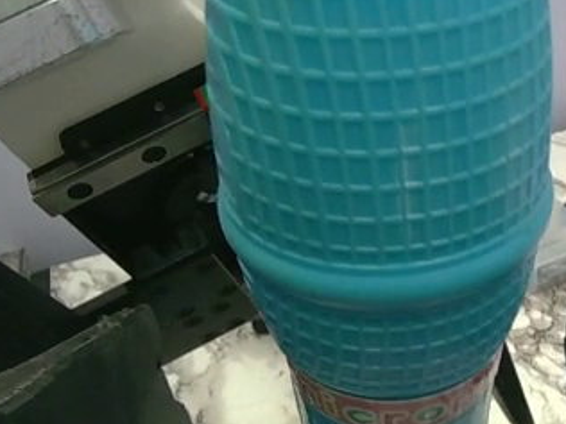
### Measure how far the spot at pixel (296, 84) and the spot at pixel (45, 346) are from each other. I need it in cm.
13.4

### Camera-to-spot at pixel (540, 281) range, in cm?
56.7

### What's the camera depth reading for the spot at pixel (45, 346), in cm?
18.2

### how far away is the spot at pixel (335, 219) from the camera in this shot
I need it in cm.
7.8

